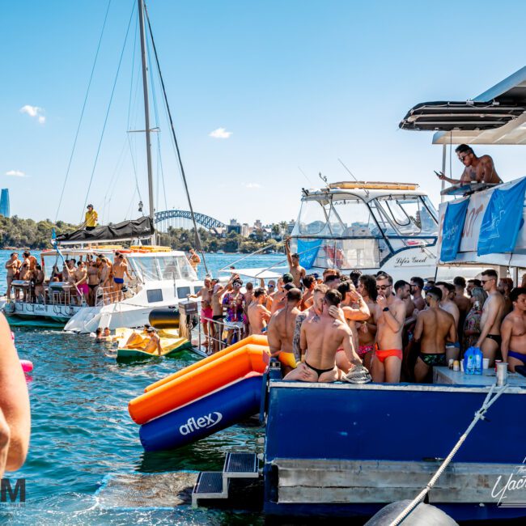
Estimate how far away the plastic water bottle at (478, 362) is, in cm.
703.9
